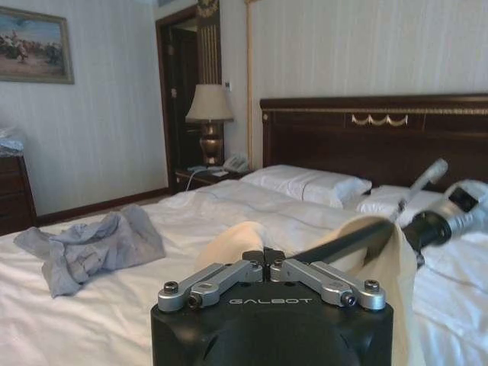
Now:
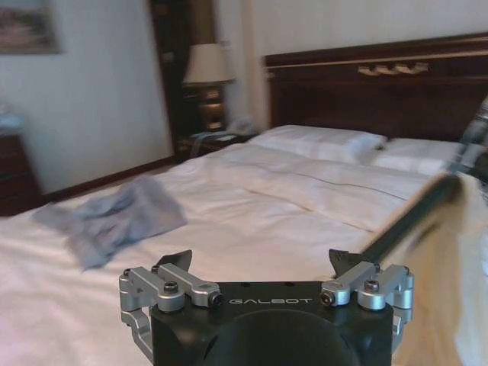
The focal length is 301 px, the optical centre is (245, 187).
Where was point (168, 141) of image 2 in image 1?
[167, 172]
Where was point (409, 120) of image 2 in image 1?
[395, 168]
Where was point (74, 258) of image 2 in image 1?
[46, 284]
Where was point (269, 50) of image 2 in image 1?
[267, 94]
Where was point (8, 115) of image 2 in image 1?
[13, 138]
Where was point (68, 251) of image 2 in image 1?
[42, 276]
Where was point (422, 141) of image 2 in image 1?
[406, 190]
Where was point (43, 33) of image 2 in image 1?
[60, 65]
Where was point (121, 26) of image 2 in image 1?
[132, 62]
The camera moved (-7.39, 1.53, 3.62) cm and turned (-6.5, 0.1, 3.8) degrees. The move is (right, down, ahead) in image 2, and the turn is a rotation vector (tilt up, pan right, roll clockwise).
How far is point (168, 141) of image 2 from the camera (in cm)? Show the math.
In image 1: (167, 172)
Lens distortion: small
Without the rotation = (167, 172) rotated by (6.5, -0.1, -3.8) degrees = (164, 143)
Disparity in x = 164 - 168 = -4 px, too small to triangulate
Depth by eye ≈ 394.6 cm
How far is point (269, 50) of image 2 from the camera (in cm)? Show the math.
In image 1: (267, 94)
Lens distortion: small
Without the rotation = (267, 94) rotated by (6.5, -0.1, -3.8) degrees = (260, 54)
Disparity in x = 260 - 269 = -9 px, too small to triangulate
Depth by eye ≈ 237.8 cm
